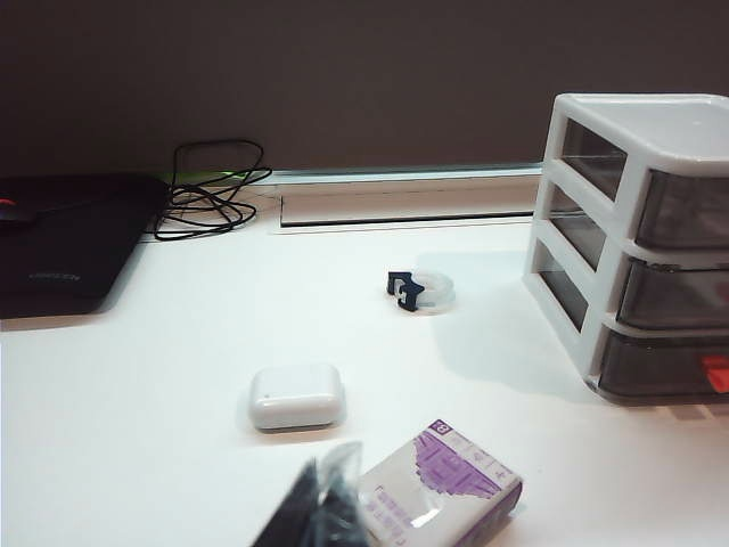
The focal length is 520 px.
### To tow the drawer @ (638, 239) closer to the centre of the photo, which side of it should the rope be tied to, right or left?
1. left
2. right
1

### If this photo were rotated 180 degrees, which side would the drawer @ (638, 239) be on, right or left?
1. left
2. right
1

